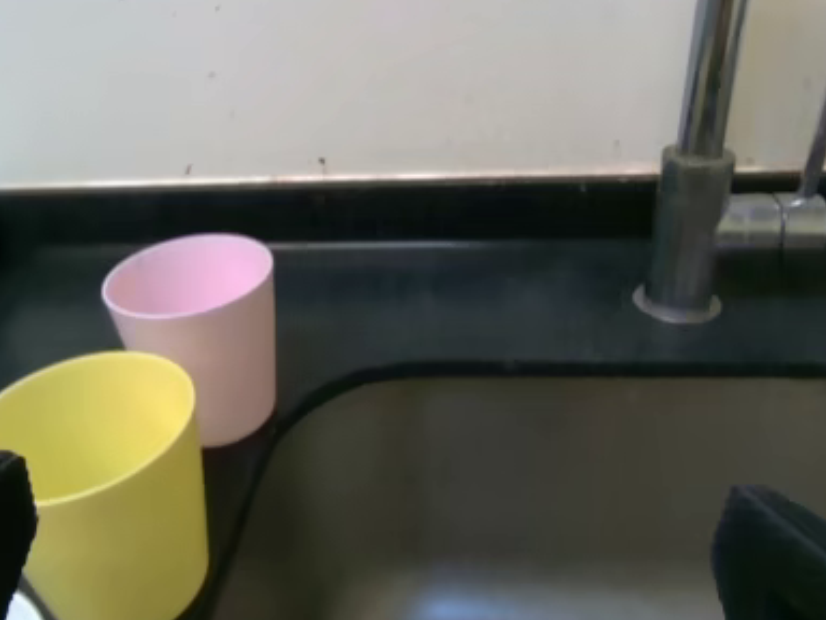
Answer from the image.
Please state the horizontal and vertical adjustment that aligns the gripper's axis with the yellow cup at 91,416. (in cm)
11.2 centimeters left and 10.6 centimeters down
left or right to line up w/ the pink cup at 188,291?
Left
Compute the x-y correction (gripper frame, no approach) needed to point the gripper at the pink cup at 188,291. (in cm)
9.3 centimeters left and 9.8 centimeters down
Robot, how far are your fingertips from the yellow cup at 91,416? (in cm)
About 20.7 centimeters
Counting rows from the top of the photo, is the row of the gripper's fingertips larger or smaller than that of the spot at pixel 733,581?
Smaller
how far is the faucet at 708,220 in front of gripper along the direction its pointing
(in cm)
About 27.4 centimeters
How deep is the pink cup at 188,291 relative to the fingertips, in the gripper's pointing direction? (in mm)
About 219 millimeters
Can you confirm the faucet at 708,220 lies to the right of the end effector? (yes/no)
Yes
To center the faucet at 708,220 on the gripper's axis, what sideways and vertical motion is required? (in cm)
17.4 centimeters right and 8.4 centimeters down
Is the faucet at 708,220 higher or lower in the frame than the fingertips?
Higher
